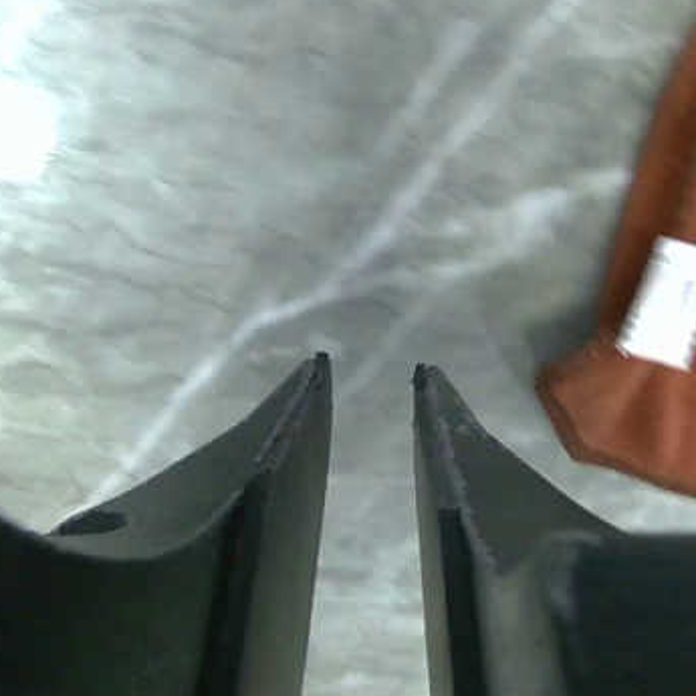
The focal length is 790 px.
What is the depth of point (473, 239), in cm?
18.0
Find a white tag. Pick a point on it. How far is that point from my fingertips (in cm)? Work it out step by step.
Where the fingertips would meet: at (371, 379), depth ≈ 14.9 cm
White tag: at (662, 325), depth ≈ 16.3 cm
Forward = object depth − fingertip depth = 16.3 − 14.9 = 1.4 cm
Right of the fingertips ≈ 6.0 cm
Down from the fingertips ≈ -0.9 cm
Straight-line distance = √(forward² + right² + down²) = √(1.4² + 6.0² + (-0.9)²) = 6.2 cm
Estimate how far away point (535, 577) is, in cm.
3.3
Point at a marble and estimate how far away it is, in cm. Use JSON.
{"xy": [160, 99], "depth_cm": 15.0}
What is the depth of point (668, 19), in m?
0.169
